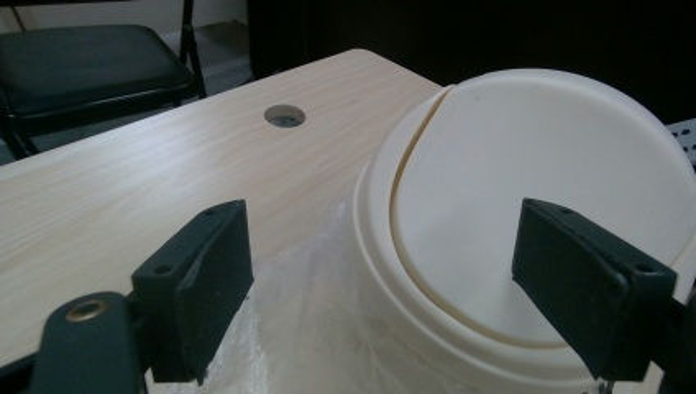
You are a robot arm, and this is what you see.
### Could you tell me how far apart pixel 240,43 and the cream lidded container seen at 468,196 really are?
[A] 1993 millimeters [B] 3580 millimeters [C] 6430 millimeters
A

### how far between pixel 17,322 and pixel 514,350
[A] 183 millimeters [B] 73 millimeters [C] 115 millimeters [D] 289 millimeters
D

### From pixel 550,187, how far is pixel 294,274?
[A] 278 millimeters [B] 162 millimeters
B

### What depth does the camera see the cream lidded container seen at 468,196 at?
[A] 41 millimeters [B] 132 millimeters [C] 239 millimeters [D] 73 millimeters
B

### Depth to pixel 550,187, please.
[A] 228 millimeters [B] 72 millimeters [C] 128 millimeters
C

